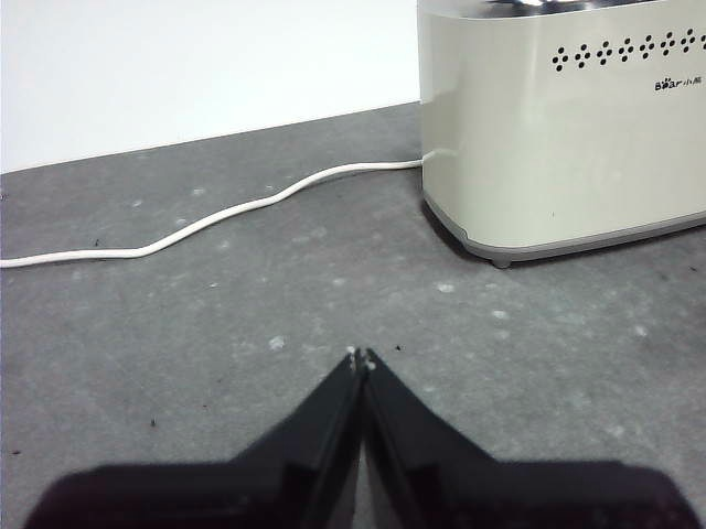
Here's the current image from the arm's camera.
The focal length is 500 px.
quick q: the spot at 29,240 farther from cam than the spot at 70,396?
Yes.
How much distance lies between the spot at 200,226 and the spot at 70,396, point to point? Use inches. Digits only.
8.2
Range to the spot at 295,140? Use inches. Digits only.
26.7
